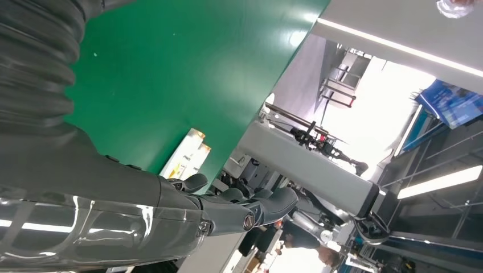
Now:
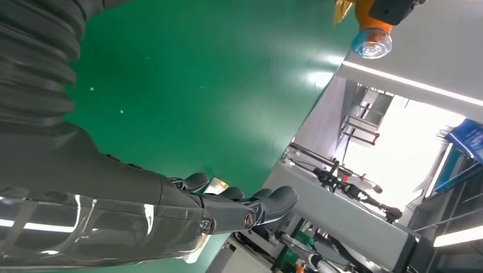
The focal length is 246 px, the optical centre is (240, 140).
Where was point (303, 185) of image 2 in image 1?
[280, 144]
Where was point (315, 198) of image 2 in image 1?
[292, 155]
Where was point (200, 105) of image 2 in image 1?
[173, 59]
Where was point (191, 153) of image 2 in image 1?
[167, 106]
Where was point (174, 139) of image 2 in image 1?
[149, 91]
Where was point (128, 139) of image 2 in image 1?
[104, 90]
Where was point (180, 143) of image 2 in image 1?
[155, 96]
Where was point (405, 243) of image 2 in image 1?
[369, 191]
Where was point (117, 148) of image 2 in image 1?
[94, 98]
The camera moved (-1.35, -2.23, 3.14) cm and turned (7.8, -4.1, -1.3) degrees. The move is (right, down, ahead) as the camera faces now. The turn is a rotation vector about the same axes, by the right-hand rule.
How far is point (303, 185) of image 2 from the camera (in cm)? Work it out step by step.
Same point in image 1: (280, 144)
Lens distortion: small
Without the rotation = (280, 144) rotated by (-7.8, 4.1, 1.3) degrees = (298, 179)
Shift in y = 179 - 185 = -6 px, too small to triangulate
Depth ≈ 117.6 cm
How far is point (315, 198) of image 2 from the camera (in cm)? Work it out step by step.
Same point in image 1: (292, 155)
Lens distortion: small
Without the rotation = (292, 155) rotated by (-7.8, 4.1, 1.3) degrees = (311, 191)
Shift in y = 191 - 198 = -7 px, too small to triangulate
Depth ≈ 113.9 cm
